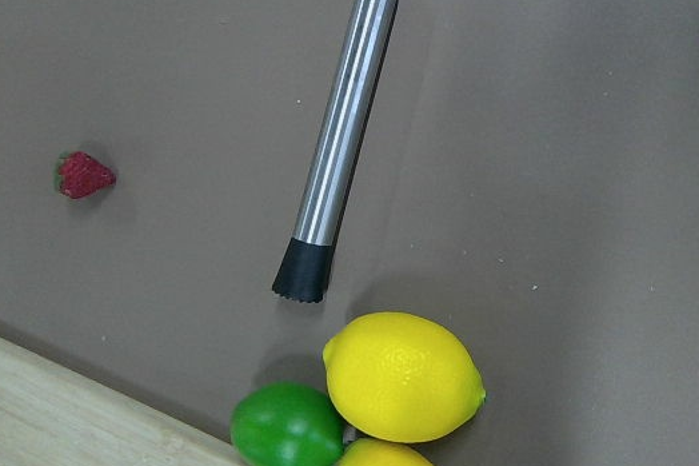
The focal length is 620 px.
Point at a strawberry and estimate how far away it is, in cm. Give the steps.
Location: (80, 175)
Edges: (85, 154), (85, 195)
Size in pixels = 195 - 154 = 41 px
Actual size ~ 2.8 cm
Depth = focal length * actual size / size in pixels = 620 * 2.8 / 41 = 42.3 cm
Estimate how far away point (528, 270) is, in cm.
36.3
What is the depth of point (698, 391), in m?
0.337
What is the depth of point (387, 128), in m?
0.388
